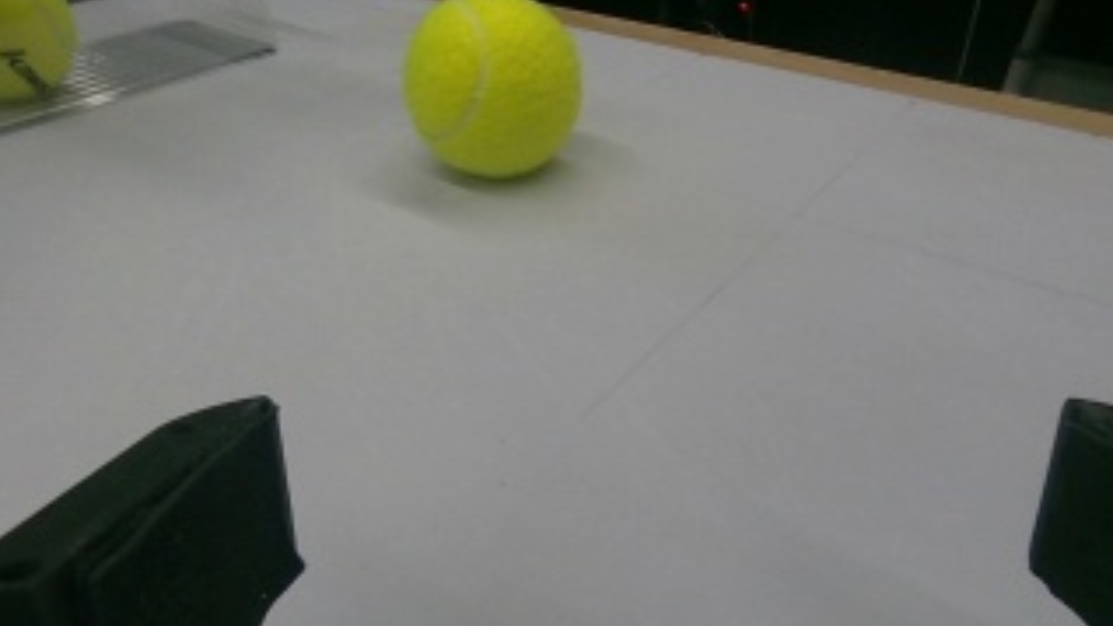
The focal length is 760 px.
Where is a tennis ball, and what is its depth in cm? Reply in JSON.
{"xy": [491, 71], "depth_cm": 25.4}
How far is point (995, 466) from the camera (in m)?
0.183
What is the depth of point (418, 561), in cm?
16.0
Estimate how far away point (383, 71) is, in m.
0.396
